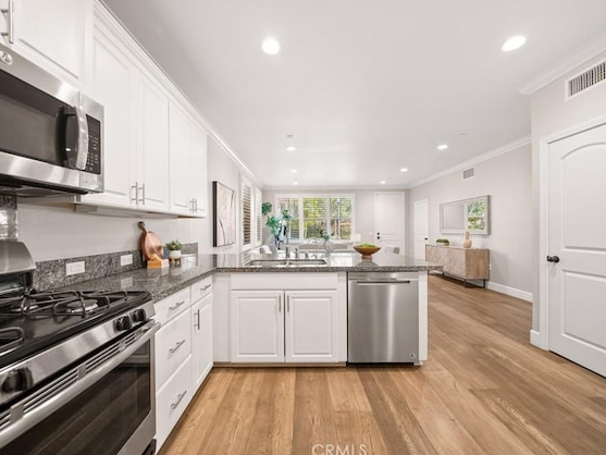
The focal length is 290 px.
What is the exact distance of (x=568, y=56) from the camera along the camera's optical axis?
245 cm

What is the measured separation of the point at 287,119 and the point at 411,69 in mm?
1604

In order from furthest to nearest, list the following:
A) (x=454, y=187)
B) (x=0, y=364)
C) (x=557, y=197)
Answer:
(x=454, y=187), (x=557, y=197), (x=0, y=364)

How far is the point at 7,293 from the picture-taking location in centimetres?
123

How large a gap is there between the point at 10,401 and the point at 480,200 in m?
6.76

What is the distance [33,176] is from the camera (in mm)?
1026

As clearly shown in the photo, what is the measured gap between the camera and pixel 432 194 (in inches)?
312

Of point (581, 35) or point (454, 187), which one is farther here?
point (454, 187)

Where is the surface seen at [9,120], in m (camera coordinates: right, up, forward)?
(-0.99, 0.36, 0.98)

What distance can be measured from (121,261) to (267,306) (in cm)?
115

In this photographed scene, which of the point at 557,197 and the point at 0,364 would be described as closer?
the point at 0,364

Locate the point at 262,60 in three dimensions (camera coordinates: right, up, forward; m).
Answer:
(-0.33, 1.36, 2.40)

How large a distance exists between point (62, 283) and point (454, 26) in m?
2.94

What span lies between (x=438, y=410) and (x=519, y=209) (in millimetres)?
4314

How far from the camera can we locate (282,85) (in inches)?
111

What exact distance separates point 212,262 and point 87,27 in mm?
1864

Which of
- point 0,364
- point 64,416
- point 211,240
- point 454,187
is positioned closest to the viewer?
point 0,364

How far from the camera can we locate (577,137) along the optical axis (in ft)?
8.32

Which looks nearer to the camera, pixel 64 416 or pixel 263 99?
pixel 64 416

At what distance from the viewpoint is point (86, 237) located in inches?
71.5

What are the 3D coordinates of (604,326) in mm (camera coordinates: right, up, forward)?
(2379, -777, 2332)

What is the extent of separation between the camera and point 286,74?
262 centimetres

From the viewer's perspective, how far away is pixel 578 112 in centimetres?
254
